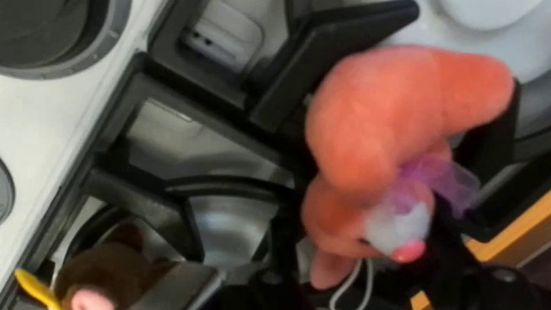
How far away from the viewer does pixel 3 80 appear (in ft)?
0.510

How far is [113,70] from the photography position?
0.153 metres

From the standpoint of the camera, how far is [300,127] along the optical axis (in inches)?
6.08

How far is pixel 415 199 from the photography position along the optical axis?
13.4cm

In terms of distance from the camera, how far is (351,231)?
0.458 ft

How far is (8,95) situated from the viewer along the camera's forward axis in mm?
158

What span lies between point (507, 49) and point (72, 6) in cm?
11.5

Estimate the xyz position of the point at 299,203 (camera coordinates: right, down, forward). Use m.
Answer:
(0.008, 0.016, 0.168)

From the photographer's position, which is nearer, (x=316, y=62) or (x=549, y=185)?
(x=316, y=62)

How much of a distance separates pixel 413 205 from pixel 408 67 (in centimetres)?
3.5

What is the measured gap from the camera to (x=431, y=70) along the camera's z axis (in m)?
0.132

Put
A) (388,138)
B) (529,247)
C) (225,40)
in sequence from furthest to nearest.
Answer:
(529,247) > (225,40) > (388,138)

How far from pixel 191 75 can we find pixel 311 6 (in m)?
0.038

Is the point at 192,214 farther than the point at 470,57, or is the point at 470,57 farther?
the point at 192,214

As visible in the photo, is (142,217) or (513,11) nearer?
(513,11)

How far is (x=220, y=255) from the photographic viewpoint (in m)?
0.183

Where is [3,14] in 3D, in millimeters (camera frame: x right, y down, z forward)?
(-65, -34, 129)

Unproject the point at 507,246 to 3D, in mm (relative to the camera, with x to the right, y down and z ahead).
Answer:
(103, 41, 230)

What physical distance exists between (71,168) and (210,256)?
5.5cm

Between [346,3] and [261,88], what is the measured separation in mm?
31

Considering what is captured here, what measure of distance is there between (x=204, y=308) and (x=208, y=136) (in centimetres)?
6.6

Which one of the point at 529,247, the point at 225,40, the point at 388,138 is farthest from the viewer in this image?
the point at 529,247

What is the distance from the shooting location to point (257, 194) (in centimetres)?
16.6
